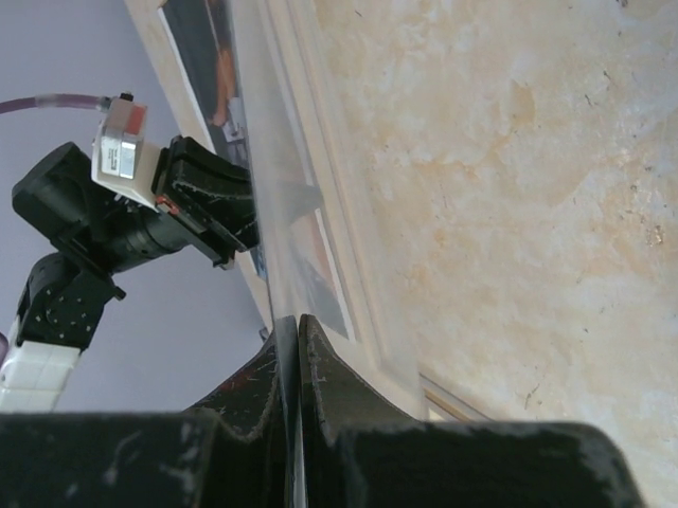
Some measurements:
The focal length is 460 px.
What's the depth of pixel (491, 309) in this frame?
About 30.1 cm from the camera.
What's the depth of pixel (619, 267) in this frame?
About 21.3 cm from the camera.
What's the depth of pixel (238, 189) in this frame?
About 36.8 cm from the camera.
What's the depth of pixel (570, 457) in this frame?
About 3.2 cm from the camera.
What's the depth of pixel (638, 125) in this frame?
About 18.2 cm from the camera.
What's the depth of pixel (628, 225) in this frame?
About 20.2 cm from the camera.
